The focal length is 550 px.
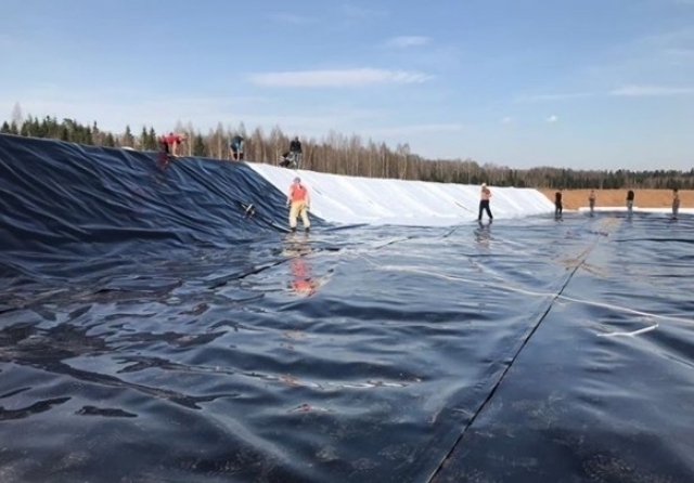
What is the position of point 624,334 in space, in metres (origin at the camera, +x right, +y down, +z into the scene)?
(1.92, 0.64, 3.82)

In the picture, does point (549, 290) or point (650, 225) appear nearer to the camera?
point (549, 290)

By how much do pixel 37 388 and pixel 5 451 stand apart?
70cm

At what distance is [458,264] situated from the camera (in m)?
7.56

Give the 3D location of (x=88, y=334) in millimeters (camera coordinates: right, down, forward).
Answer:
(-1761, 631, 3756)

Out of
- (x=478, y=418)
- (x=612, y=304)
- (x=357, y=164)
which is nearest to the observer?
(x=478, y=418)

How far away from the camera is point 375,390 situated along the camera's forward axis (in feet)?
9.01

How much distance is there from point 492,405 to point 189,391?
1463 millimetres

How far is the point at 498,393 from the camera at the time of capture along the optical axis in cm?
267

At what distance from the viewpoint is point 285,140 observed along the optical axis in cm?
5981

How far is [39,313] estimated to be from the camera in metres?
4.29

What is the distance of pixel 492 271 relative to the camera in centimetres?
694

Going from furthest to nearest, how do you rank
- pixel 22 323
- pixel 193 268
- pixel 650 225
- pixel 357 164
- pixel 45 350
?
1. pixel 357 164
2. pixel 650 225
3. pixel 193 268
4. pixel 22 323
5. pixel 45 350

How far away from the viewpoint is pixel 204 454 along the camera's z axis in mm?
2090

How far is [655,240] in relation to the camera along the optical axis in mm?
11539

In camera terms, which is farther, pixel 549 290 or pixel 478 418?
pixel 549 290

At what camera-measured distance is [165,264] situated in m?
7.14

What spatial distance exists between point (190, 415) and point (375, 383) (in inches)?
36.8

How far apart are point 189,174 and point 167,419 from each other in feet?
37.0

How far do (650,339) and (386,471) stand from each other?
102 inches

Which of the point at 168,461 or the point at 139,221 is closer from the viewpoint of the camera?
the point at 168,461

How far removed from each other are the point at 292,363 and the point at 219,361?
1.40 ft

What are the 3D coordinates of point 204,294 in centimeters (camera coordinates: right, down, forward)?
(-134, 50, 520)
